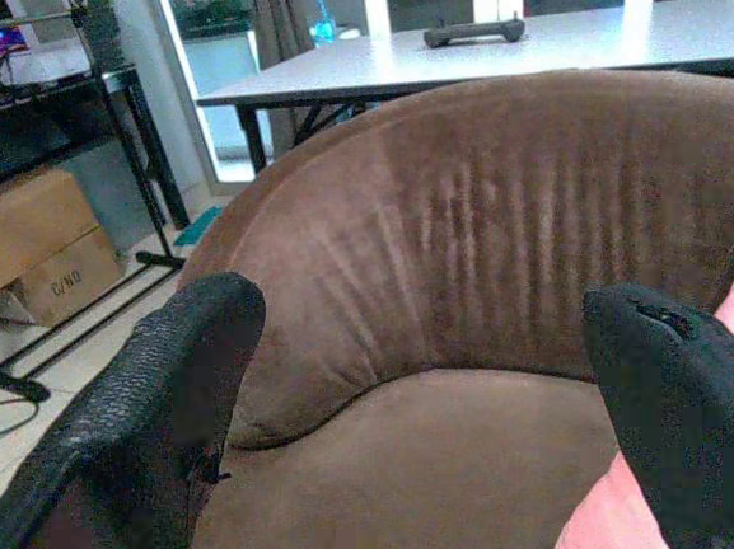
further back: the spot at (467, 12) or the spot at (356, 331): spot at (467, 12)
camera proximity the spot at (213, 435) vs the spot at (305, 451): spot at (213, 435)
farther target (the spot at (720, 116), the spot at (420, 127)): spot at (420, 127)
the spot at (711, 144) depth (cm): 54.3
